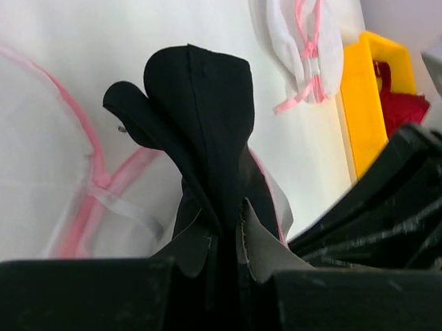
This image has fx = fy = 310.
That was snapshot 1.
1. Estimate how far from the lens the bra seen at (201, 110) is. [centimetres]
12.2
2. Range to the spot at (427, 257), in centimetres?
17.2
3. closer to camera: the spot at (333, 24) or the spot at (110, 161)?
spot at (110, 161)
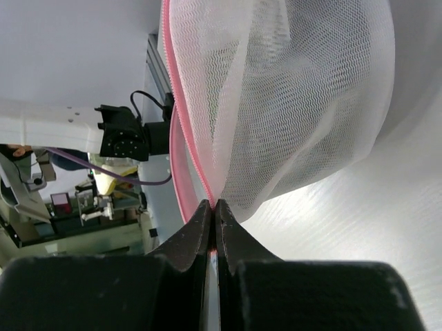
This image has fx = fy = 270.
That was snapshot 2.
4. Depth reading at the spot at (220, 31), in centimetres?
11.5
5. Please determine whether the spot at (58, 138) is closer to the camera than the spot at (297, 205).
nope
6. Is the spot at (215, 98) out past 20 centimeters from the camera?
nope
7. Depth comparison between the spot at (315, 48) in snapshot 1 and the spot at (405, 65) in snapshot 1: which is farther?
spot at (405, 65) in snapshot 1
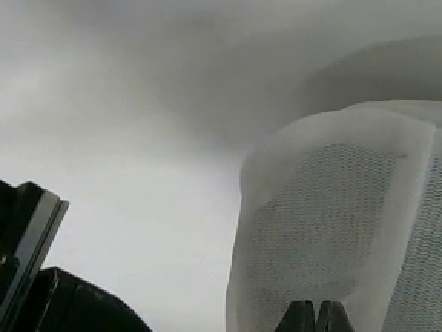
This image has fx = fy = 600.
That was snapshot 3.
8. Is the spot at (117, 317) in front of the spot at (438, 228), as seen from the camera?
yep
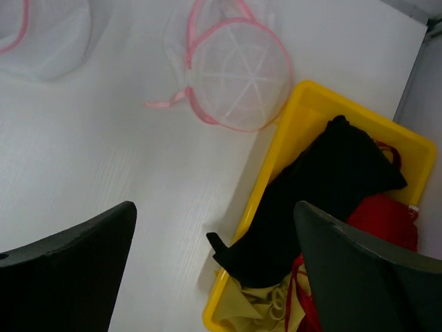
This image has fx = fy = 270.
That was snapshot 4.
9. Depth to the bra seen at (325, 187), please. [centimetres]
39.2
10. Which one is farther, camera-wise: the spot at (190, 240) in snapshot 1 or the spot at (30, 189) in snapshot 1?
spot at (30, 189) in snapshot 1
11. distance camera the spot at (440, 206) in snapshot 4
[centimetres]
37.9
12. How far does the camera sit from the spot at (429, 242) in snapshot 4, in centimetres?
37.7
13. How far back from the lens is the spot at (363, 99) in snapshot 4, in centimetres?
45.5
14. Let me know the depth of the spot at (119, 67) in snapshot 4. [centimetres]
39.2
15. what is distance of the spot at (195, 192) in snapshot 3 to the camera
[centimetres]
35.5
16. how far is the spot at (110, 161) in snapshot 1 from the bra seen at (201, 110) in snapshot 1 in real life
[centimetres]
14.8
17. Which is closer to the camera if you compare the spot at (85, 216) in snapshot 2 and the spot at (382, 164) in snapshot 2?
spot at (382, 164) in snapshot 2
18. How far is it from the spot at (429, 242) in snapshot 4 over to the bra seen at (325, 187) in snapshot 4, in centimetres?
16.2
